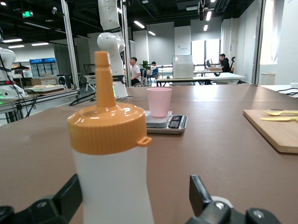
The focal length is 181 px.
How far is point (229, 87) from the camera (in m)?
1.496
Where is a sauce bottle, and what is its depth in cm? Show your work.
Position in the image: (111, 172)
Edges: (71, 145), (146, 134)
Size in the image = √((146 - 71)² + (145 - 134)²) = 76 px
Actual size ≈ 5.2 cm
Depth = focal length · actual size / size in the image = 181 · 5.2 / 76 = 12.4 cm
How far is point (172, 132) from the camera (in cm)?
50.6
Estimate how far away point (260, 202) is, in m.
0.247
